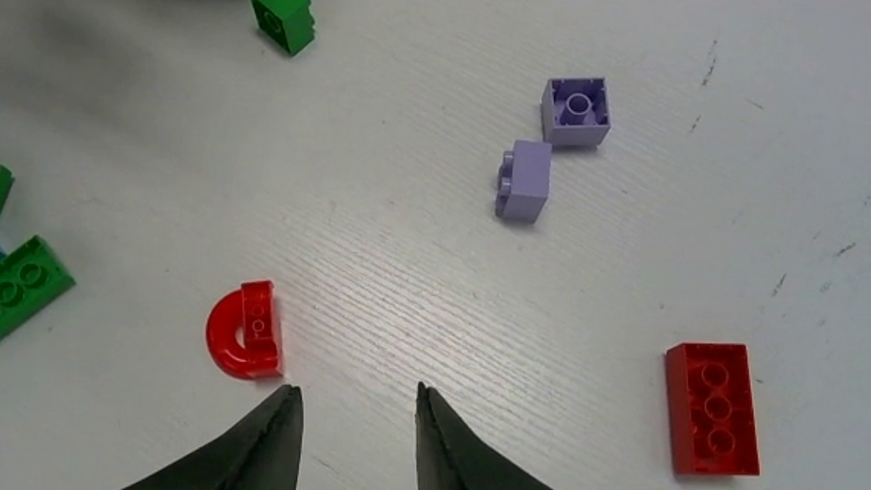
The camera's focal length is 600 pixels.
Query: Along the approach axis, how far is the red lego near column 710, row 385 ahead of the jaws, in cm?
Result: Measured along the approach axis, the fingertips are short of the red lego near column 710, row 385 by 8.4 centimeters.
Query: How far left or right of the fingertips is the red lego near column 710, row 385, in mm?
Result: Lining my fingers up with the red lego near column 710, row 385 takes a sideways move of 166 millimeters right.
